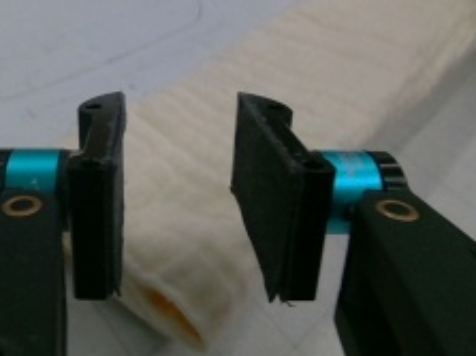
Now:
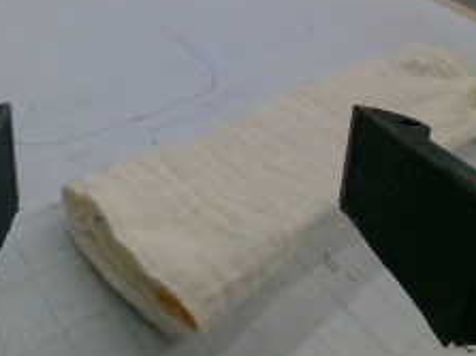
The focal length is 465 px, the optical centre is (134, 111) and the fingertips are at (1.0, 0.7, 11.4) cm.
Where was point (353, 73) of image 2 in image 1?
out of view
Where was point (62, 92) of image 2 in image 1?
[20, 36]
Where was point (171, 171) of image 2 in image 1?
[155, 128]
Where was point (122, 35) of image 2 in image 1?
out of view
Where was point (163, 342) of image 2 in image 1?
[152, 339]
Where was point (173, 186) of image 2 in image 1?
[160, 147]
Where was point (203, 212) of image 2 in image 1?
[199, 174]
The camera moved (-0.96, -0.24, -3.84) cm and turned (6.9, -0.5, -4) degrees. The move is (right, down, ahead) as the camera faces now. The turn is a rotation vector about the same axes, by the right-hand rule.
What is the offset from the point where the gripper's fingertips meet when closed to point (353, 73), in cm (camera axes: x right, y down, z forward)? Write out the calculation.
In image 1: out of view, so can't triangulate
Depth by eye ~ 29.4 cm
Right of the camera = (x - centre x) * depth / focal length = (353 - 134) * 29.4 / 465 = 13.8 cm
Down from the camera = (y - centre y) * depth / focal length = (73 - 111) * 29.4 / 465 = -2.4 cm
Offset = (right, down, depth) - fingertips = (13.8, -2.4, 29.4) - (1.0, 0.7, 11.4) = (12.8, -3.1, 18.0) cm
Is that point where the fingertips would close? no
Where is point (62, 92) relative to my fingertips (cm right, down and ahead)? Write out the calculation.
In image 1: (20, 36)
Lens distortion: small
With the camera's turn undone = (20, 36) rotated by (-6.9, 0.5, 4) degrees = (29, 85)
Shift in x = 29 - 62 = -33 px
Pixels from centre = 29 - 134 = -105 px
Depth = (focal length * move right - pixels from centre * move ahead) / shift = (465 * (-0.96) - (-105) * (-3.84)) / (-33) = (-446.4 - 403.2) / (-33) = -849.6 / (-33) = 25.7 cm
Right of the camera = (x - centre x) * depth / focal length = (62 - 134) * 25.7 / 465 = -4.0 cm
Down from the camera = (y - centre y) * depth / focal length = (92 - 111) * 25.7 / 465 = -1.1 cm
Offset = (right, down, depth) - fingertips = (-4.0, -1.1, 25.7) - (1.0, 0.7, 11.4) = (-5.0, -1.8, 14.3) cm
Is that point where the fingertips would close? no
